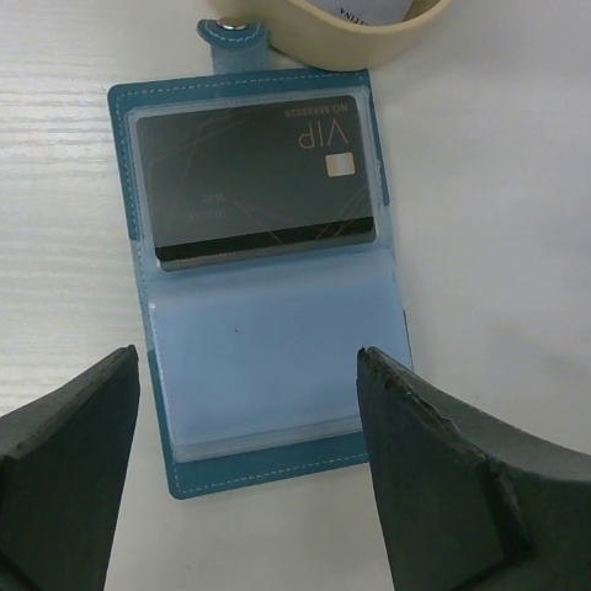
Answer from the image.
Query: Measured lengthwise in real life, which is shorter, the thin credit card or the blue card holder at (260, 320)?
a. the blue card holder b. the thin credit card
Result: b.
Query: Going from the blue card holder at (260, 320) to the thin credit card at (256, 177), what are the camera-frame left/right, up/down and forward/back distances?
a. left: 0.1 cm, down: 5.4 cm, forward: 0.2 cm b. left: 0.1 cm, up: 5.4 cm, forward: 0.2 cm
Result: b.
